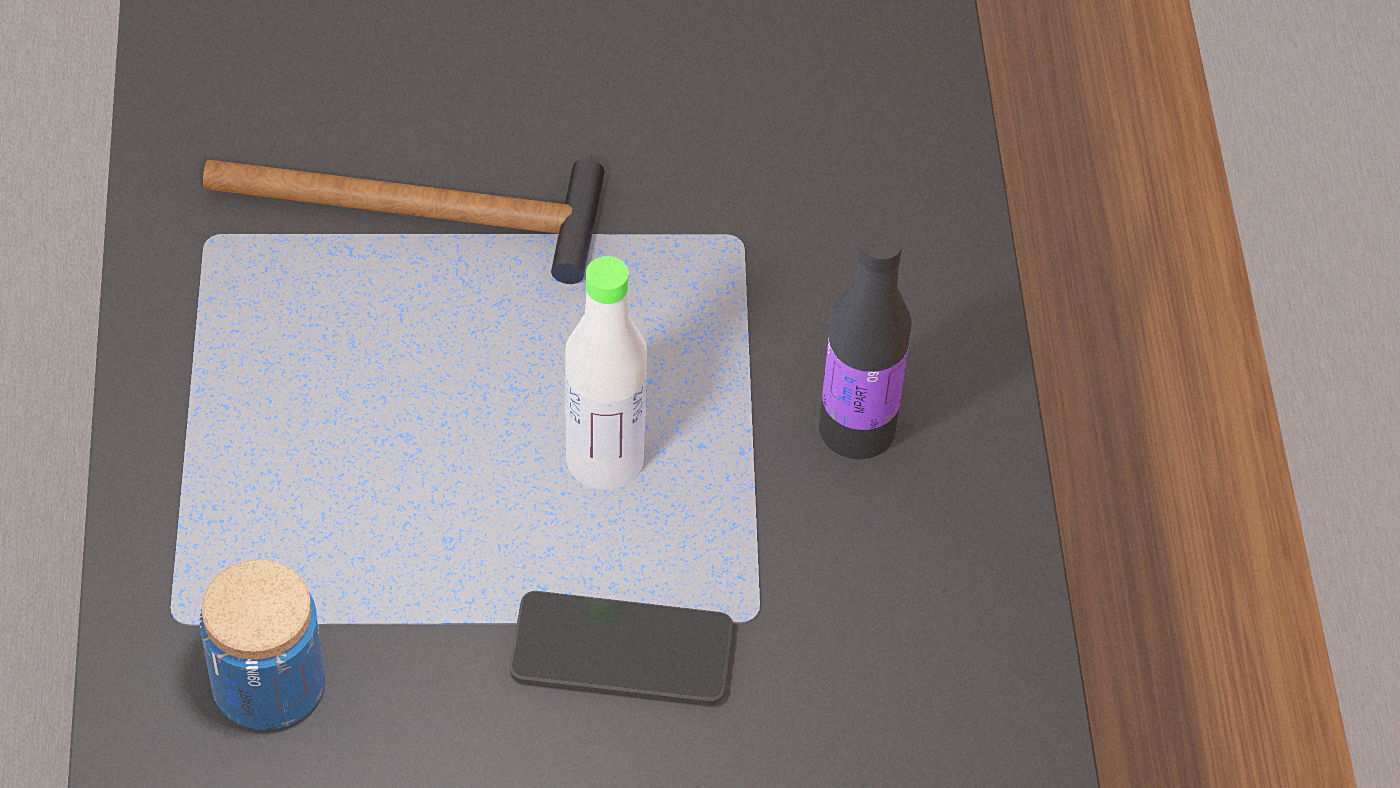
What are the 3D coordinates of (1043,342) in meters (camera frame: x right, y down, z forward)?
(0.338, -0.051, 2.973)

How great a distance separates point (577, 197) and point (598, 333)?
295 millimetres

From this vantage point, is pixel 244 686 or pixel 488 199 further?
pixel 488 199

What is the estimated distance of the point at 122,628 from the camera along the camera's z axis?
2228 mm

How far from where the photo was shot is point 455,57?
8.424ft

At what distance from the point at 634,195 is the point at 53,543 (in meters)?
0.953

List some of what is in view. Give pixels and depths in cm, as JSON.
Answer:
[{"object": "phone", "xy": [621, 647], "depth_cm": 222.1}, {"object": "bottle", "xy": [605, 383], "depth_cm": 220.0}]

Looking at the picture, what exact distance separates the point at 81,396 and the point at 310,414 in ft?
3.196

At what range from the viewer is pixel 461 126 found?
2523mm

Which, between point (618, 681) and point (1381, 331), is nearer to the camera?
point (618, 681)

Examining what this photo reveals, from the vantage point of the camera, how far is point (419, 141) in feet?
8.241

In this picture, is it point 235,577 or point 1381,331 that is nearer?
point 235,577

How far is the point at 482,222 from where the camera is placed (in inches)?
96.34

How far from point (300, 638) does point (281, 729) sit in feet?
0.337

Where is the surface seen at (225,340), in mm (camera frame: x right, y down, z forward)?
(-374, -42, 2383)

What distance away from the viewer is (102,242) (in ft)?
11.061

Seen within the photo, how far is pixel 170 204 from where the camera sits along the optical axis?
2.464 meters

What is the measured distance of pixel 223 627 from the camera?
2101 mm
